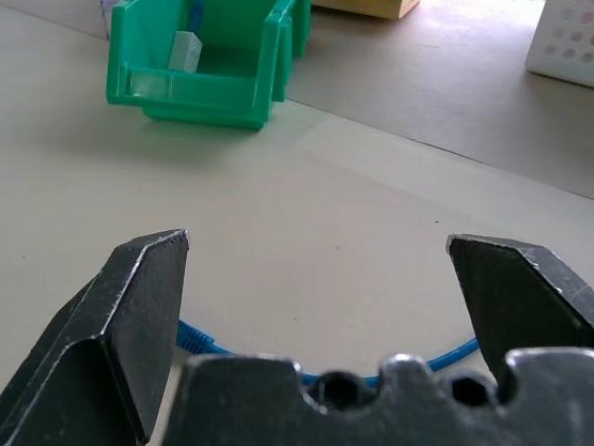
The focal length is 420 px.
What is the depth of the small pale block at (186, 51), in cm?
34.5
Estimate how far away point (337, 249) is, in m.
0.241
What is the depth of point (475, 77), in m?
0.400
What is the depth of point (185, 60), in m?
0.356
